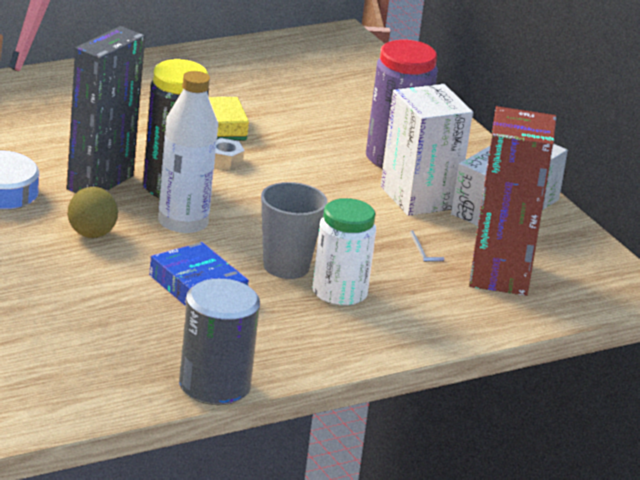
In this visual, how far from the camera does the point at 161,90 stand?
2911mm

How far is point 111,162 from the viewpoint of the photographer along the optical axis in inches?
116.64

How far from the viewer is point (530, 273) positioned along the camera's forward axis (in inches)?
112.48

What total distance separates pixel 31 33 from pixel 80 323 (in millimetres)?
437

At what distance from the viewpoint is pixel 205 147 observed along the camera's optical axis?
286.6 cm

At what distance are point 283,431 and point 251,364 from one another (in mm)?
1162

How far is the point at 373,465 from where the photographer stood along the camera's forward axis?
3.874m

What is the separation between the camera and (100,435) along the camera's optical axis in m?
2.550

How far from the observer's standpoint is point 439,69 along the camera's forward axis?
3.522 meters

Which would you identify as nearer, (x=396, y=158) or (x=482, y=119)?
(x=396, y=158)

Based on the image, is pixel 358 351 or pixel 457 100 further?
pixel 457 100

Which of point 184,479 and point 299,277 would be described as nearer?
point 299,277

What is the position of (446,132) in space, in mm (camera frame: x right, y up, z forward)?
(145, 123, 2964)

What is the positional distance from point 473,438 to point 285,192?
2.792 feet

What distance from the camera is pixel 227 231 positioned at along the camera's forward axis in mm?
2927

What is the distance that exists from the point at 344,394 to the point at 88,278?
32.5cm

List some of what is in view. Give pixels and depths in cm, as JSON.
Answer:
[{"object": "box", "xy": [105, 110], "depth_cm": 291.2}]

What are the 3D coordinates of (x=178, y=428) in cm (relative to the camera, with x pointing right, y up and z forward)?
(-14.2, -18.9, 259.1)
